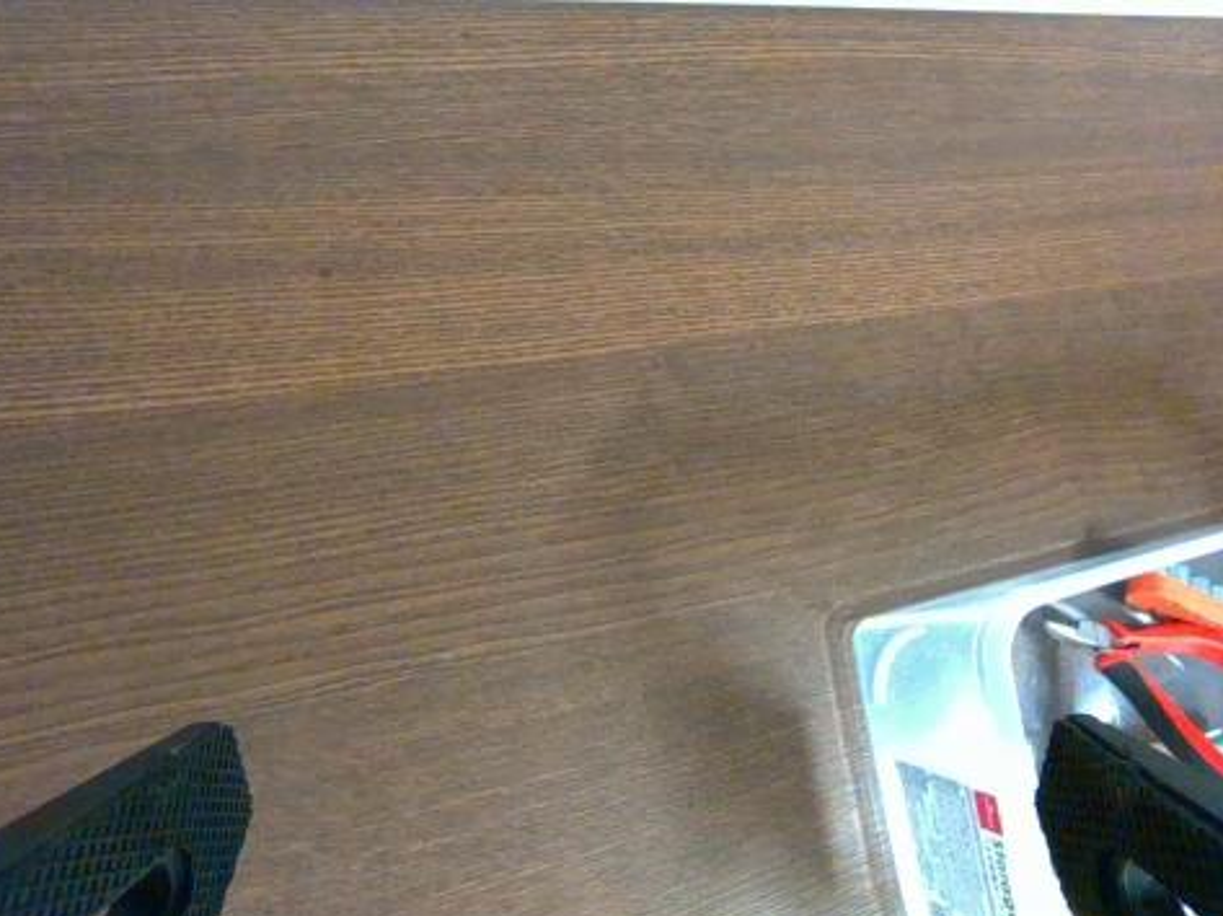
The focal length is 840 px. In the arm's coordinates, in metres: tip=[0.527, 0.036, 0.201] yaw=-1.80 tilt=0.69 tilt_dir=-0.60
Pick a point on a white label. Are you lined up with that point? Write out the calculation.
White label: at (952, 813)
Where the gripper would land if lowered straight down: (470, 667)
Gap right in the image: about 0.156 m
Gap up in the image: about -0.046 m
Image right, in the arm's axes = (cos(yaw), sin(yaw)) = (cos(-1.80), sin(-1.80)) = (-0.227, -0.974)
Image up, in the arm's axes = (-sin(yaw), cos(yaw)) = (0.974, -0.227)
Move = gap right * image right + gap up * image up = 0.156 * (-0.227, -0.974) + (-0.046) * (0.974, -0.227) = (-0.080, -0.142) m
Target = tip + move = (0.527, 0.036) + (-0.080, -0.142) = (0.447, -0.106) m
Distance to move = sqrt((-0.080)^2 + (-0.142)^2) = 0.163 m
Lined up (within 0.02 m)? 0.163 >= 0.02, so no
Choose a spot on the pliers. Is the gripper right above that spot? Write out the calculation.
Pliers: at (1177, 637)
Where the gripper would land if lowered straight down: (470, 667)
Gap right in the image: about 0.307 m
Gap up in the image: about 0.012 m
Image right, in the arm's axes = (cos(yaw), sin(yaw)) = (cos(-1.80), sin(-1.80)) = (-0.227, -0.974)
Image up, in the arm's axes = (-sin(yaw), cos(yaw)) = (0.974, -0.227)
Move = gap right * image right + gap up * image up = 0.307 * (-0.227, -0.974) + 0.012 * (0.974, -0.227) = (-0.058, -0.302) m
Target = tip + move = (0.527, 0.036) + (-0.058, -0.302) = (0.469, -0.266) m
Distance to move = sqrt((-0.058)^2 + (-0.302)^2) = 0.308 m
Lined up (within 0.02 m)? 0.308 >= 0.02, so no
